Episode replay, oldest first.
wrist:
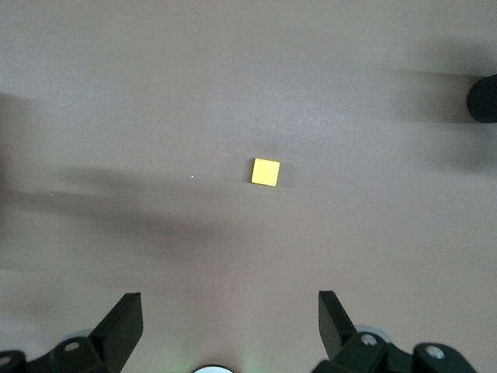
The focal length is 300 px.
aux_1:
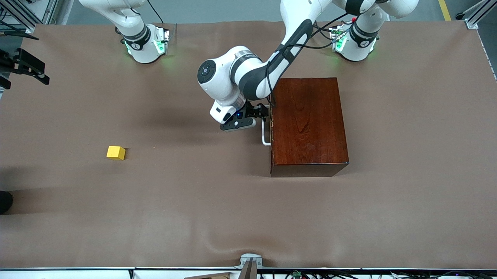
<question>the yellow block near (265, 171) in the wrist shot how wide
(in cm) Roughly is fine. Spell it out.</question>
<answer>five centimetres</answer>
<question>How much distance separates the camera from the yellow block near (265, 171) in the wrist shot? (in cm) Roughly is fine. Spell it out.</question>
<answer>sixty centimetres</answer>
